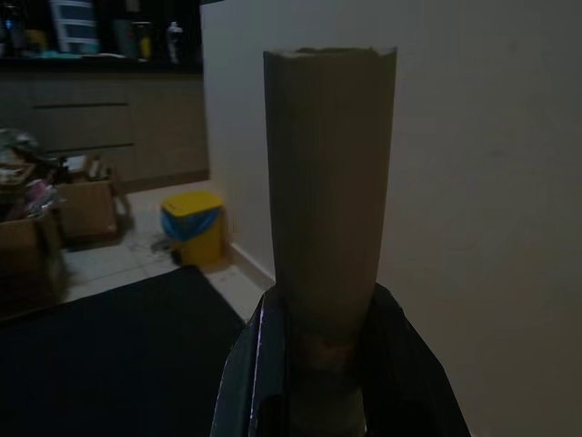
What distance separates the spot at pixel 326,144 from the camera? Round it. Don't use digits.
Six centimetres.
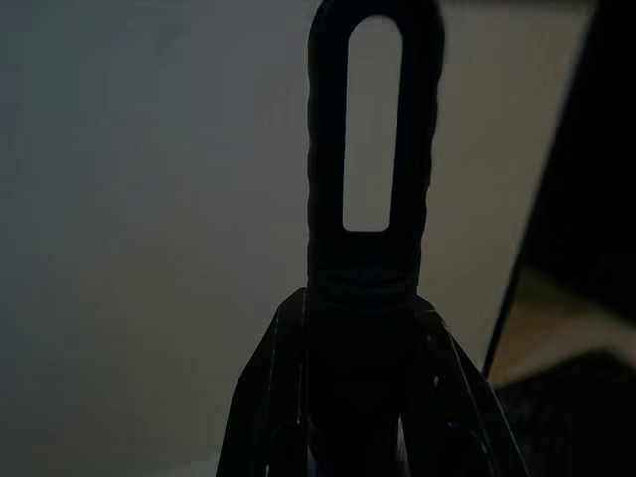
What distance separates the spot at pixel 405,322 from the camera? Round it. Don't use digits.
Eight centimetres.
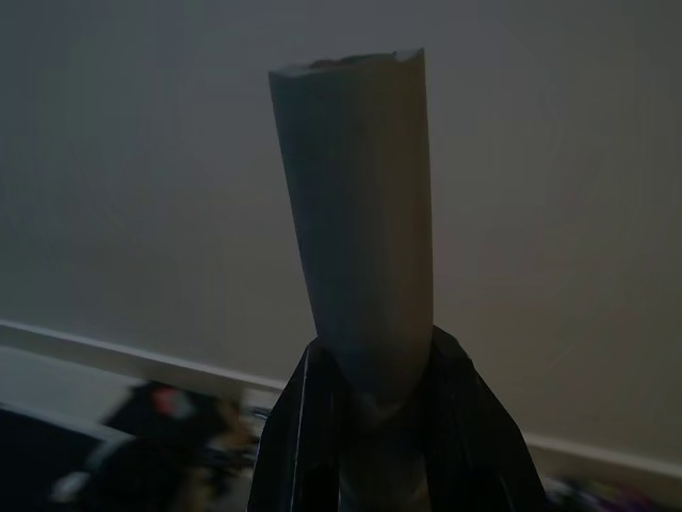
What distance separates the spot at pixel 426,356 from the camera? Round it. Don't use digits.
Eight centimetres.
